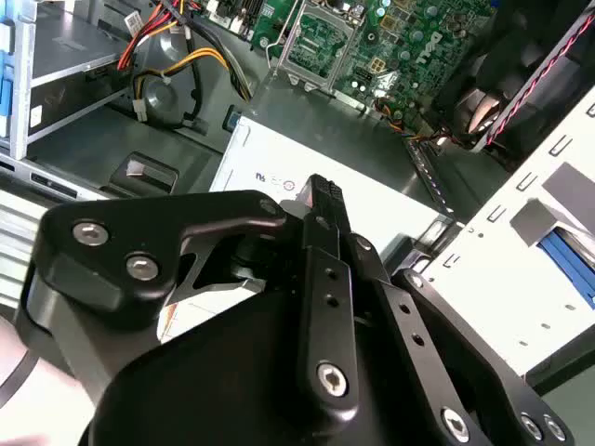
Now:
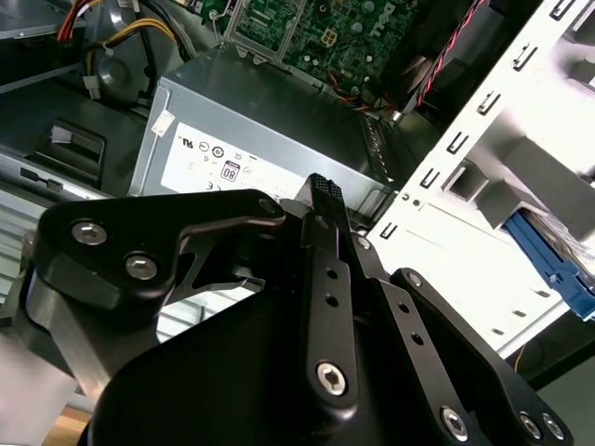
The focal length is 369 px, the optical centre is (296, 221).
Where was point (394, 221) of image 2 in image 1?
[457, 252]
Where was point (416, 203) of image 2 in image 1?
[480, 235]
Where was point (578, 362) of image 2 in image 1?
[586, 367]
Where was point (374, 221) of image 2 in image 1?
[435, 251]
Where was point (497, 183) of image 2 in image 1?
[531, 202]
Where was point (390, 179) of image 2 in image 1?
[449, 210]
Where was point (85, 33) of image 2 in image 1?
[136, 59]
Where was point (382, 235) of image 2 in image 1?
[445, 264]
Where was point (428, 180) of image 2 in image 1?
[494, 215]
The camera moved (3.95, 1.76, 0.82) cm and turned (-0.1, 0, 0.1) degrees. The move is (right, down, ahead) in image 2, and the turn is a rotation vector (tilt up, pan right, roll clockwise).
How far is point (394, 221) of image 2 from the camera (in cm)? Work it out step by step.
In image 1: (457, 252)
Lens distortion: small
Corrected for the turn = (457, 252) rotated by (0.1, 0, -0.1) degrees = (457, 251)
Shift in x = 457 - 394 = 63 px
Pixels from centre = 457 - 296 = 161 px
Depth = (focal length * move right - pixels from centre * move ahead) / shift = (369 * 3.95 - 161 * 0.82) / 63 = (1457.55 - 132.02) / 63 = 1325.53 / 63 = 21.0 cm
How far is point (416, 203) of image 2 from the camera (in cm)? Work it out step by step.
In image 1: (480, 235)
Lens distortion: small
Corrected for the turn = (480, 235) rotated by (0.1, 0, -0.1) degrees = (480, 234)
Shift in x = 480 - 416 = 64 px
Pixels from centre = 480 - 296 = 184 px
Depth = (focal length * move right - pixels from centre * move ahead) / shift = (369 * 3.95 - 184 * 0.82) / 64 = (1457.55 - 150.88) / 64 = 1306.67 / 64 = 20.4 cm
